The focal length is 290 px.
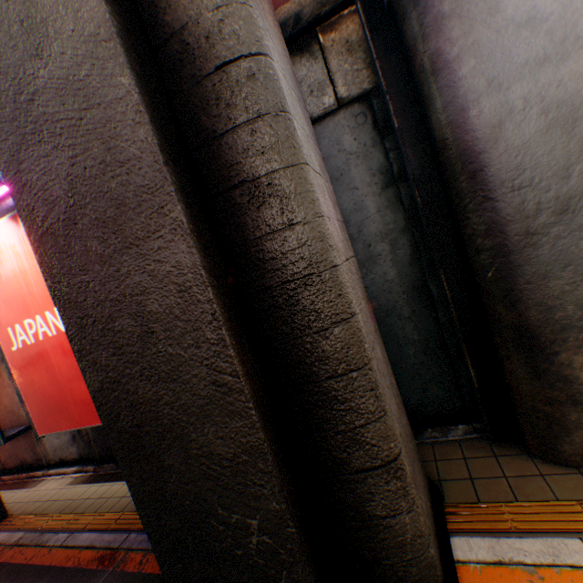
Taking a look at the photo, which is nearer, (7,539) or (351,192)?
(351,192)

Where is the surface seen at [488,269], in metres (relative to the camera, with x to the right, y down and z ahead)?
(2.13, -0.24, 3.15)

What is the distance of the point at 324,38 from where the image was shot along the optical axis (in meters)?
3.89

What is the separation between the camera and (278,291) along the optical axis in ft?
7.32

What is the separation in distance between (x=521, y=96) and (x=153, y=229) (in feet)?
11.4

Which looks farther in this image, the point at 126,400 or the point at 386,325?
the point at 386,325

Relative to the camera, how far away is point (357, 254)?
4293 millimetres

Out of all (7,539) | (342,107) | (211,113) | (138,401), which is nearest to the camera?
(211,113)

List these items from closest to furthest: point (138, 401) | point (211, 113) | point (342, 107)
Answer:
1. point (211, 113)
2. point (138, 401)
3. point (342, 107)

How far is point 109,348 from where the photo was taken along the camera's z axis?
2367mm

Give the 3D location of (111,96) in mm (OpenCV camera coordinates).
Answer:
(-1204, -1307, 1950)

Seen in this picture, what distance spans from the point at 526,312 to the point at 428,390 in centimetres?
183

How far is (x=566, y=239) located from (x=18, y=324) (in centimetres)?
891

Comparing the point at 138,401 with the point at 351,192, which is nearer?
the point at 138,401

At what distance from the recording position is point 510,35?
2.67 m

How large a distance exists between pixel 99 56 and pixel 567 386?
495cm

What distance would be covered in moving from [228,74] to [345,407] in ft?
8.53

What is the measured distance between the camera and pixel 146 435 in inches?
95.0

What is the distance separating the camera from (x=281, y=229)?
216cm

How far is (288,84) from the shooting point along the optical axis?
8.22ft

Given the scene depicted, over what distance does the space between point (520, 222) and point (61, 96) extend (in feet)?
13.3

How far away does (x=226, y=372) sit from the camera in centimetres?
204

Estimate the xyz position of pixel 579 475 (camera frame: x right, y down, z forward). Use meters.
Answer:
(2.99, 1.90, 3.02)
